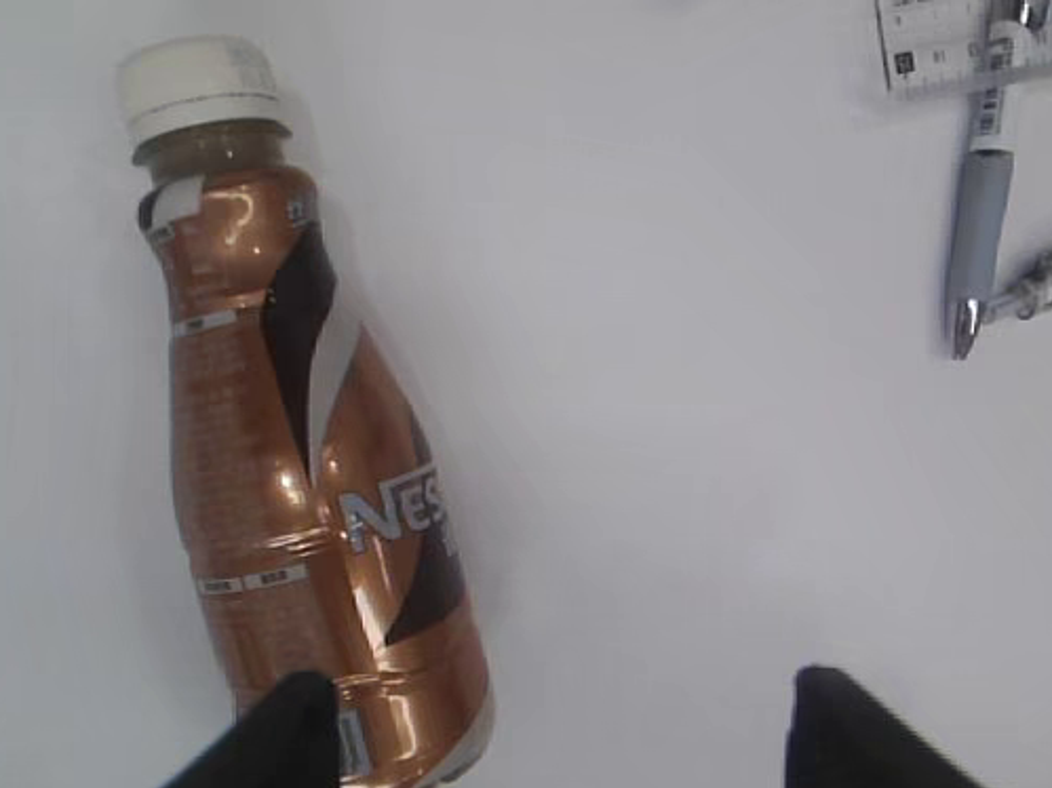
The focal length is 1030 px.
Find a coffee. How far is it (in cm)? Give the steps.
Pixel: (304, 451)
Edge pixels: (172, 454), (405, 394)
Size in pixels = sqrt((405 - 172)**2 + (454 - 394)**2) = 241 px
True size ~ 5.0 cm
Depth = focal length * true size / size in pixels = 1030 * 5.0 / 241 = 21.4 cm
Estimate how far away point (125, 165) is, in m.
0.244
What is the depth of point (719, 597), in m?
0.290
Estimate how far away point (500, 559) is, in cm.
27.5
